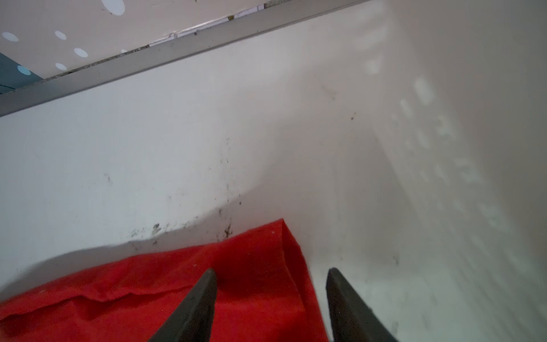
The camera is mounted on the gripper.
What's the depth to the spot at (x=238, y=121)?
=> The spot at (x=238, y=121) appears at a camera distance of 14 centimetres.
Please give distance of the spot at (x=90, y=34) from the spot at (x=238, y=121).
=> The Euclidean distance from the spot at (x=90, y=34) to the spot at (x=238, y=121) measures 15 centimetres.
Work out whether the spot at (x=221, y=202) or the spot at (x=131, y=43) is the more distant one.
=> As for the spot at (x=221, y=202) and the spot at (x=131, y=43), the farther away is the spot at (x=131, y=43).
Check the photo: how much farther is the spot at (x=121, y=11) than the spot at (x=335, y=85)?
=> The spot at (x=121, y=11) is more remote from the camera than the spot at (x=335, y=85) by 2 centimetres.
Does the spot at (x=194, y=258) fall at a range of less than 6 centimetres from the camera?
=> no
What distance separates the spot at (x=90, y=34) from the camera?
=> Measured from the camera, the spot at (x=90, y=34) is 16 centimetres away.
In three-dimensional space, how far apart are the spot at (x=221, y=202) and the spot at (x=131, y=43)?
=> The distance separating the spot at (x=221, y=202) and the spot at (x=131, y=43) is roughly 17 centimetres.
